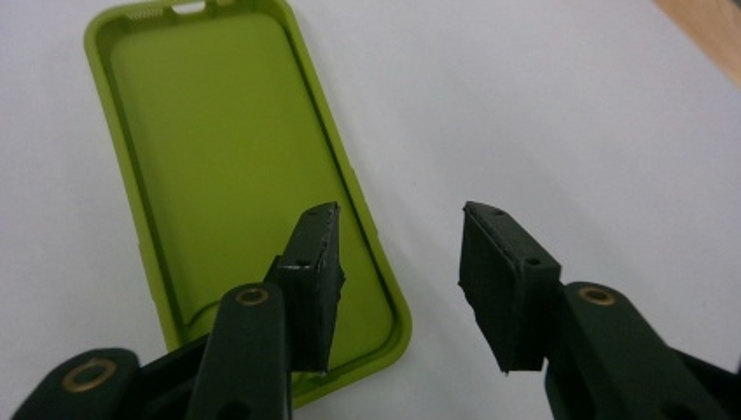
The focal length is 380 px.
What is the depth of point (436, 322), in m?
0.146
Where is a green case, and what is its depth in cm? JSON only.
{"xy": [233, 160], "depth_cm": 14.2}
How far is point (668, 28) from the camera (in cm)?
21.5
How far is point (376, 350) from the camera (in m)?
0.135
